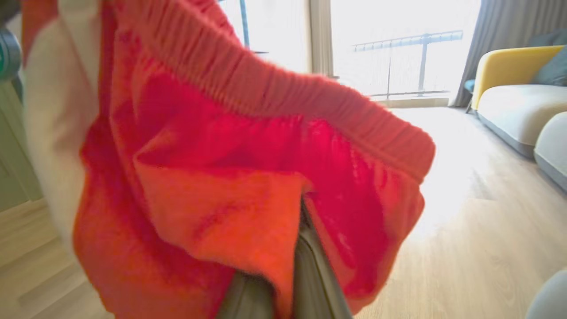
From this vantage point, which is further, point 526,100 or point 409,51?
point 409,51

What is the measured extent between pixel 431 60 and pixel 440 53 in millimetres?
119

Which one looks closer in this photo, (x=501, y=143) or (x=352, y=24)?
(x=501, y=143)

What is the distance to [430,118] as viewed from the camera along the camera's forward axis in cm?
245.3

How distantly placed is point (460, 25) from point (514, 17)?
56.7 cm

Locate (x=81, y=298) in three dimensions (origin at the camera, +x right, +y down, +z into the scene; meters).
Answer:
(-0.736, 0.508, 0.766)

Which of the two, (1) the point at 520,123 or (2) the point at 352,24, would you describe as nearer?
(1) the point at 520,123

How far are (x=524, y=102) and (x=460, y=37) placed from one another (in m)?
2.142

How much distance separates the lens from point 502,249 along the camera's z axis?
732 mm

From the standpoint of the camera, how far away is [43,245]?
111.4 cm

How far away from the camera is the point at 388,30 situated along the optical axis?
10.223 feet

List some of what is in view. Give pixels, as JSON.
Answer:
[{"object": "red cloth", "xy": [221, 155]}]

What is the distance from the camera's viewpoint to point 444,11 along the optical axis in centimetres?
277.2

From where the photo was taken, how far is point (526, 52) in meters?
1.792

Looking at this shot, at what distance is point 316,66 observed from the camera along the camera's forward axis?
134.12 inches

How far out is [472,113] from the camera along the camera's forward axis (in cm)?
244.7

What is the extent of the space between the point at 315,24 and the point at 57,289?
12.082 feet

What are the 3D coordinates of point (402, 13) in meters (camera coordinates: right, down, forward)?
(1.662, -2.034, 2.974)
